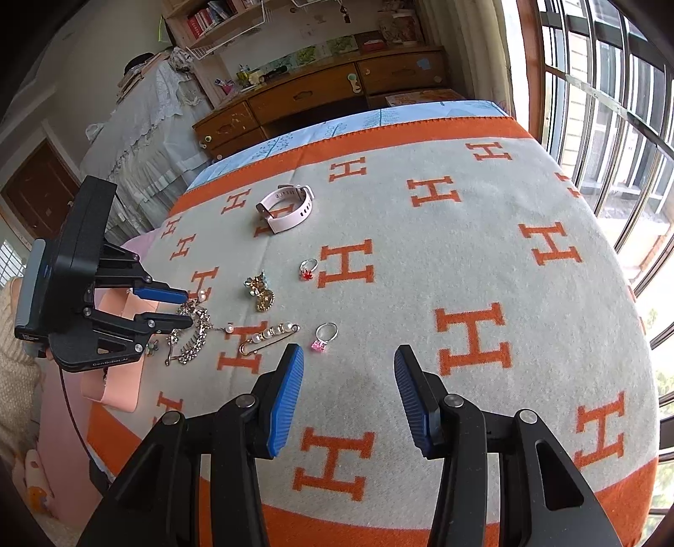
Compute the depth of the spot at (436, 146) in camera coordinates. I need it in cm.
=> 27.2 cm
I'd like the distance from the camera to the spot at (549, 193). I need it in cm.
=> 18.5 cm
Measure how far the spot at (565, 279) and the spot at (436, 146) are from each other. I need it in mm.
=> 221 mm
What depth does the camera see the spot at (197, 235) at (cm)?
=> 32.8 cm
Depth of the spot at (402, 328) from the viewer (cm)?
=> 16.5 cm
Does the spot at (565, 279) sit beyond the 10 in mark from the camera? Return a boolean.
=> False
